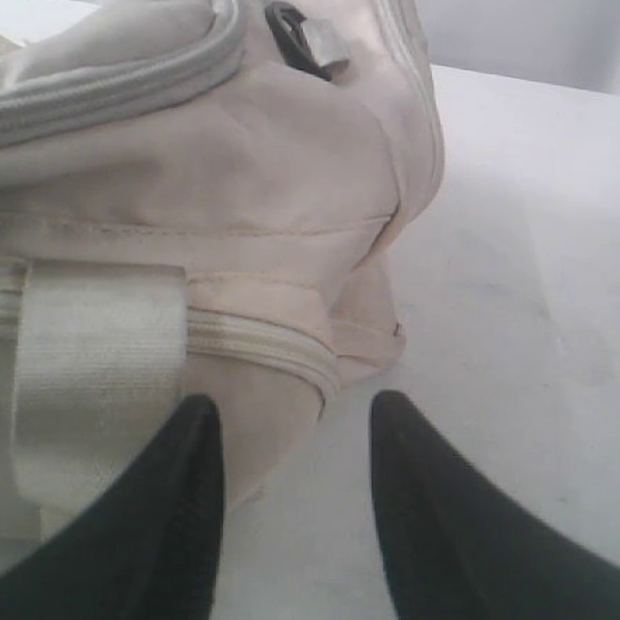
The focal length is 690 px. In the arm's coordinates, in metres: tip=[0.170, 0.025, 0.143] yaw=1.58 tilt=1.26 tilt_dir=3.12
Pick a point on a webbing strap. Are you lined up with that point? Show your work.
Webbing strap: pixel (96, 364)
Where the gripper would land if lowered straight down: below the image
Offset right in the image ≈ -0.044 m
Offset up in the image ≈ 0.047 m
Image right, in the arm's axes = (cos(yaw), sin(yaw)) = (cos(1.58), sin(1.58)) = (-0.009, 1.000)
Image up, in the arm's axes = (-sin(yaw), cos(yaw)) = (-1.000, -0.009)
Move = offset right × image right + offset up × image up = -0.044 × (-0.009, 1.000) + 0.047 × (-1.000, -0.009) = (-0.047, -0.044) m
Goal = tip + move = (0.170, 0.025) + (-0.047, -0.044) = (0.123, -0.019) m
Length of the move = √((-0.047)² + (-0.044)²) = 0.064 m
Lined up (within 0.02 m)? 0.064 ≥ 0.02, so no
